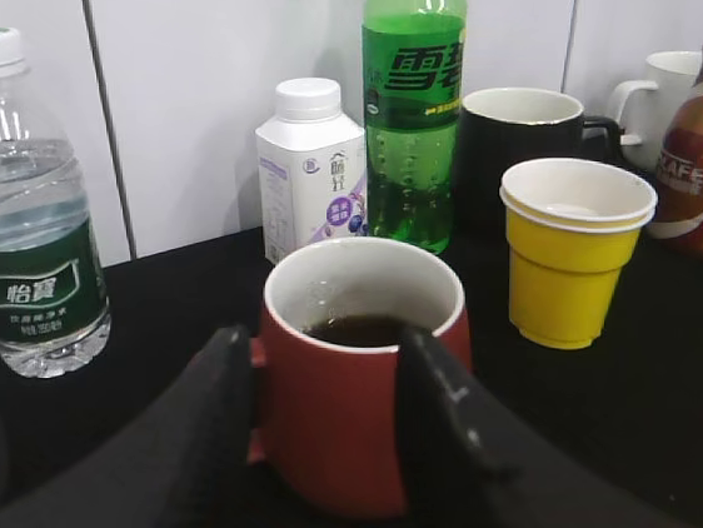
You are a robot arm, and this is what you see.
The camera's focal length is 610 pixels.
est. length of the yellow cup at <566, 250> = 10 cm
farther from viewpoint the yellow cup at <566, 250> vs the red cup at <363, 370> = The yellow cup
